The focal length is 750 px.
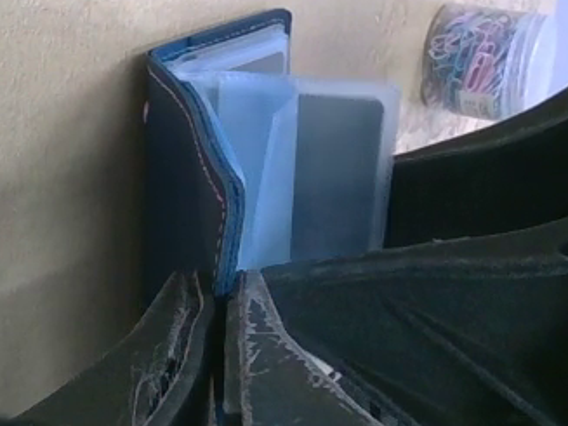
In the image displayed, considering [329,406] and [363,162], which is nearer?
[329,406]

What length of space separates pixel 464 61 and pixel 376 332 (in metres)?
0.24

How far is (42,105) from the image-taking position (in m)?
0.17

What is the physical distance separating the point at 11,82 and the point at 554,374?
13.7 cm

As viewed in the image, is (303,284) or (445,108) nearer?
(303,284)

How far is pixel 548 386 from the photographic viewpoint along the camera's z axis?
172 millimetres

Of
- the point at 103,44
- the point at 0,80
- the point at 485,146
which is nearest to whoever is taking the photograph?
the point at 0,80

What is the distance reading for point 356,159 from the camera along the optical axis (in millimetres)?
215

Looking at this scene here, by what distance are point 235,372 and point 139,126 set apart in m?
0.12

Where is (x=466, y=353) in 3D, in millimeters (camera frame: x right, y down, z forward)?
(41, 32, 173)

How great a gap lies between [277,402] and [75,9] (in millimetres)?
122

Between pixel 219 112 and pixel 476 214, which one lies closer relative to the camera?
pixel 219 112

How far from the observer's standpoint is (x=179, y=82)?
179 mm

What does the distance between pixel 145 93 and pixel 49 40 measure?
0.124 ft

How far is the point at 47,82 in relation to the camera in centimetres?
17.1

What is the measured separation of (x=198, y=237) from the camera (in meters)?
0.16

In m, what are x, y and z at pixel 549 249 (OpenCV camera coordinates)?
(0.055, 0.007, 0.158)

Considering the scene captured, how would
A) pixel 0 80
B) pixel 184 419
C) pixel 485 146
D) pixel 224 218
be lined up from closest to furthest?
pixel 184 419 → pixel 224 218 → pixel 0 80 → pixel 485 146

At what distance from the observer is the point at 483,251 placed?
165 millimetres

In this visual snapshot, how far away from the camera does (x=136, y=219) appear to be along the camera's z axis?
214 mm

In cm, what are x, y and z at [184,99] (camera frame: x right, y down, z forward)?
(-2.3, -2.6, 16.9)

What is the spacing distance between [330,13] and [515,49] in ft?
0.42

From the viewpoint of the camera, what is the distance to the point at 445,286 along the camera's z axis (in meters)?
0.17
